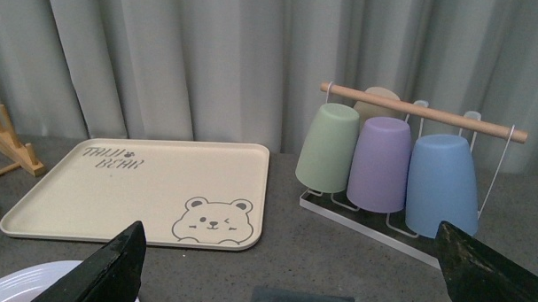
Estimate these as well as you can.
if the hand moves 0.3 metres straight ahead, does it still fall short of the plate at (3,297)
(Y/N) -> N
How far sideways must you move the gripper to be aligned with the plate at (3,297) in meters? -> 0.289 left
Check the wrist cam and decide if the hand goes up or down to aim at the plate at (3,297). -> down
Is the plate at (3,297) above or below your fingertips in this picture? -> below
